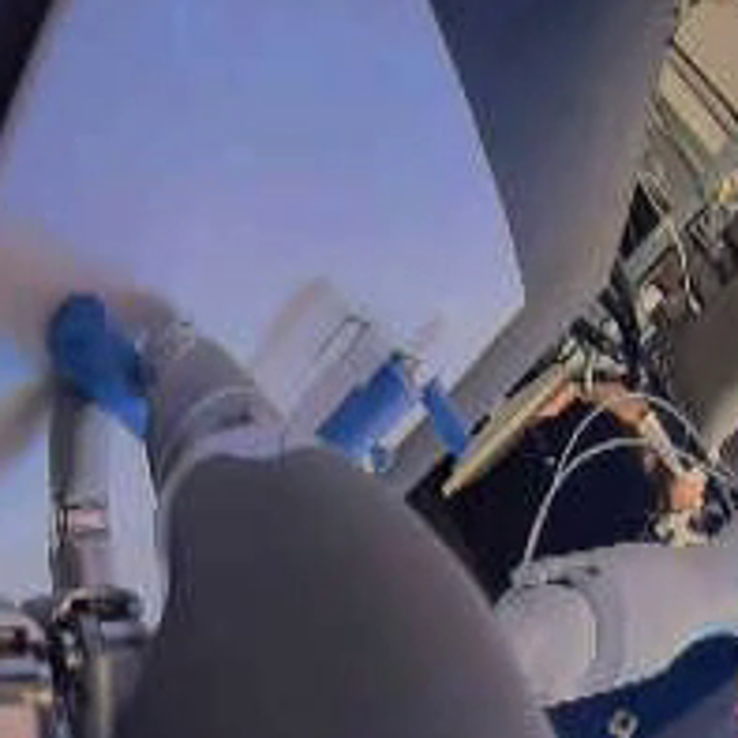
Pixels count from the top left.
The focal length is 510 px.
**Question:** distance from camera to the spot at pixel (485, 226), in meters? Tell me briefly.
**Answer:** Relative to the camera, the spot at pixel (485, 226) sits at a depth of 0.243 m.

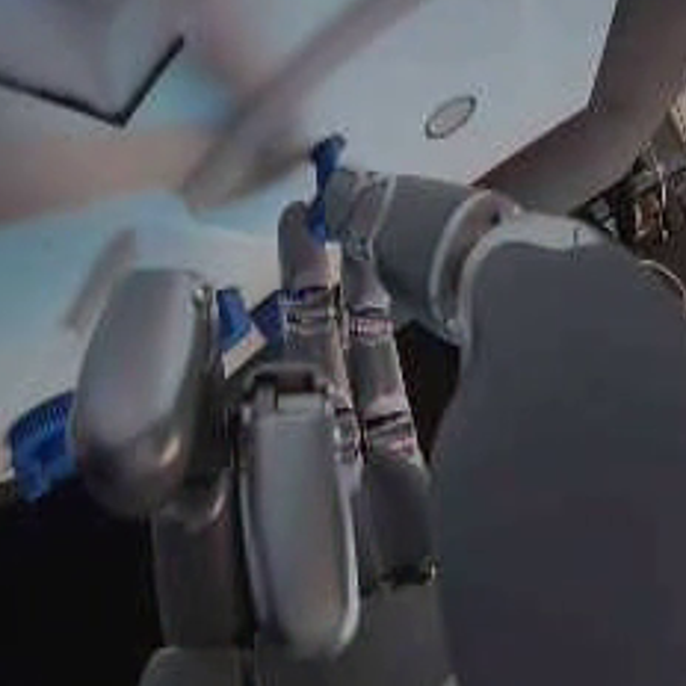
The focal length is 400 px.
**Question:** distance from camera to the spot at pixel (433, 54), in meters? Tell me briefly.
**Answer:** Relative to the camera, the spot at pixel (433, 54) sits at a depth of 0.108 m.

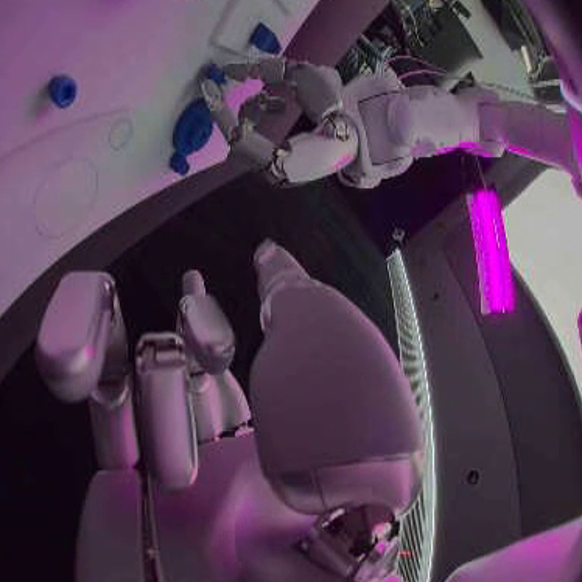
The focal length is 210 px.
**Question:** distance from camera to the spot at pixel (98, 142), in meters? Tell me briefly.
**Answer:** Relative to the camera, the spot at pixel (98, 142) sits at a depth of 0.101 m.

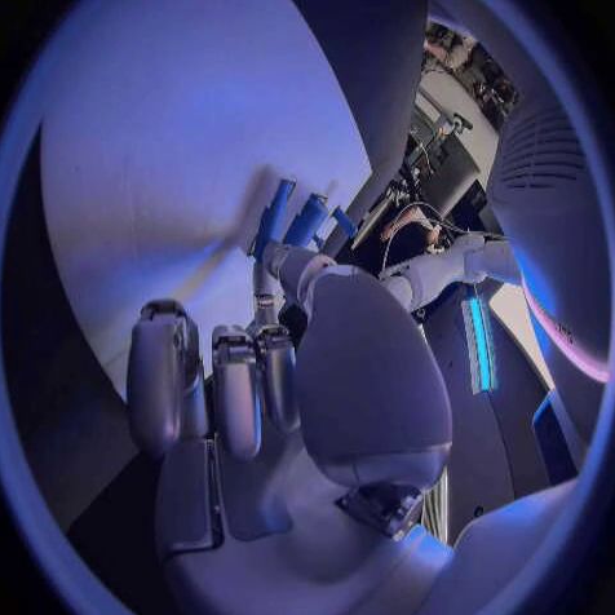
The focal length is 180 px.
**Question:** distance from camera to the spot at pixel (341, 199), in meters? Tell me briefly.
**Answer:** Relative to the camera, the spot at pixel (341, 199) sits at a depth of 0.256 m.

